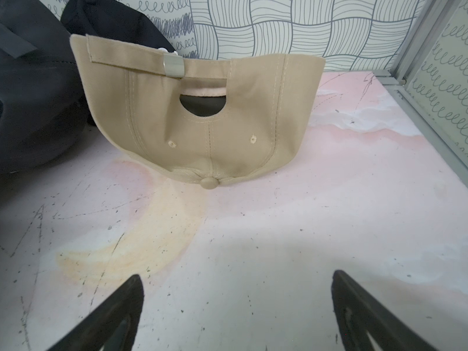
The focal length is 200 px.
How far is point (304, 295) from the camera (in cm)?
15.1
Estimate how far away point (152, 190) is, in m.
0.21
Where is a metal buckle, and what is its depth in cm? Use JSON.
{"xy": [173, 66], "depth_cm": 19.8}
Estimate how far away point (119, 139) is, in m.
0.16
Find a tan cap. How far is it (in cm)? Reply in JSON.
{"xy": [199, 121], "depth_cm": 23.9}
